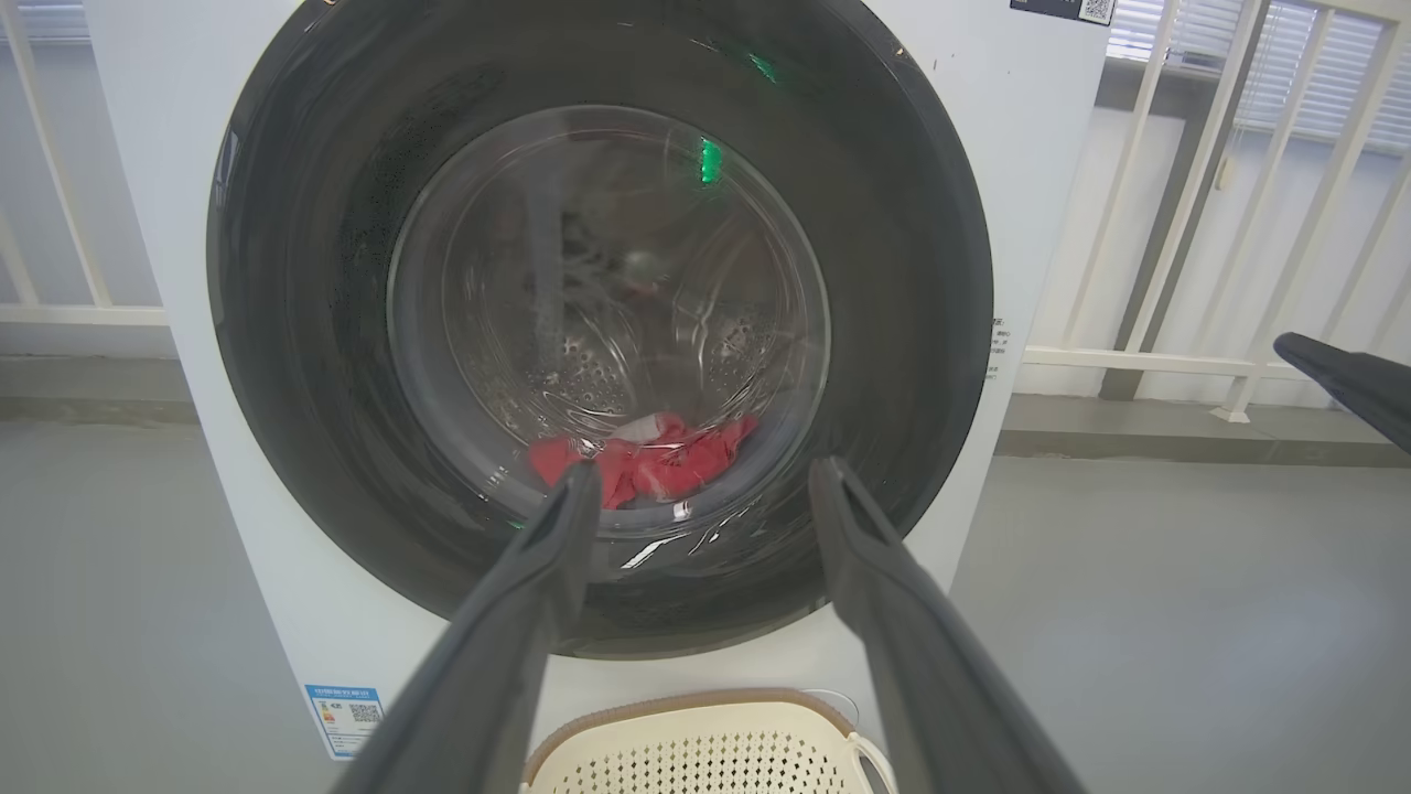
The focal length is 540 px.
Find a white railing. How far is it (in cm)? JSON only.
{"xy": [1251, 367], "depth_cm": 142.5}
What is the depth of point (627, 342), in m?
0.45
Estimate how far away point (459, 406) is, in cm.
43.2
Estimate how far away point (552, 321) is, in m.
0.43
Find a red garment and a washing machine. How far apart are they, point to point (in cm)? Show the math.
Red garment: pixel (664, 467), depth ≈ 47.8 cm
Washing machine: pixel (541, 224), depth ≈ 38.3 cm
Offset in the image plane ≈ 19.8 cm
Depth offset = 47.8 - 38.3 = 9.5 cm
Total distance = sqrt(offset in the image plane^2 + depth offset^2) = sqrt(19.8^2 + 9.5^2) = 22.0 cm
